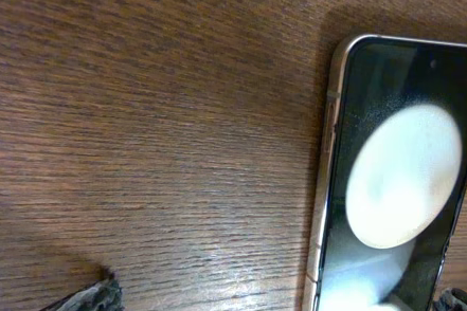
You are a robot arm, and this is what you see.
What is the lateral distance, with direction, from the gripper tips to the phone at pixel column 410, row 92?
1.6 inches right to line up with the phone at pixel column 410, row 92.
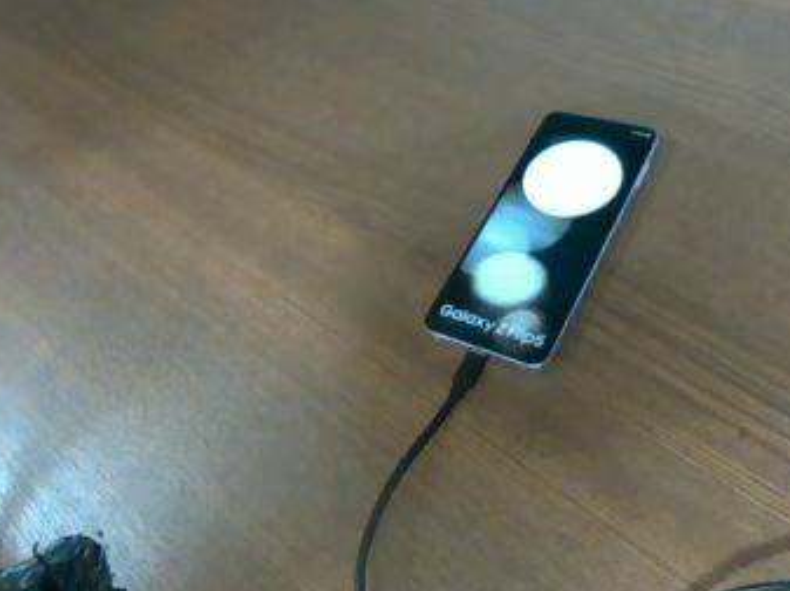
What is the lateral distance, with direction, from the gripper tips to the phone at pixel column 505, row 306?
0.4 inches right to line up with the phone at pixel column 505, row 306.
